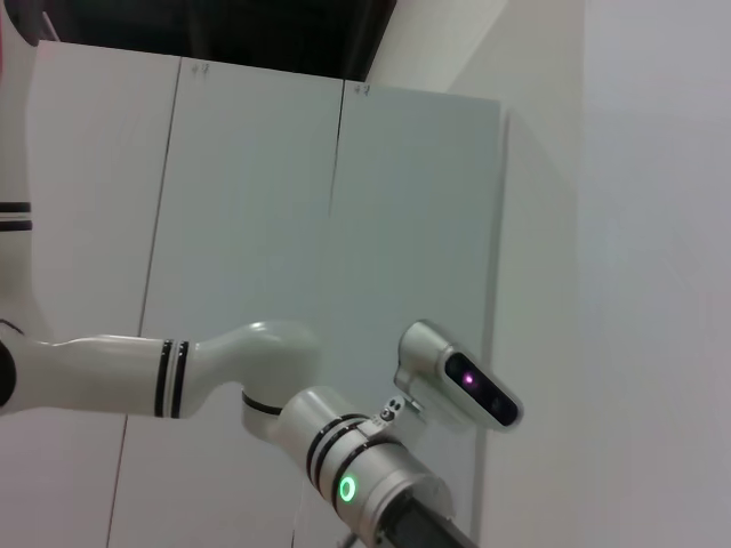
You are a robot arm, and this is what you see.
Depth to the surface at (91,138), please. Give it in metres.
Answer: 1.488 metres.
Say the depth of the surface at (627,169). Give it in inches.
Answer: 37.4 inches.
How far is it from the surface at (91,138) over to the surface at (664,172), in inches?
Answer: 45.6 inches.
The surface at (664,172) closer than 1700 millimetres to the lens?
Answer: Yes.
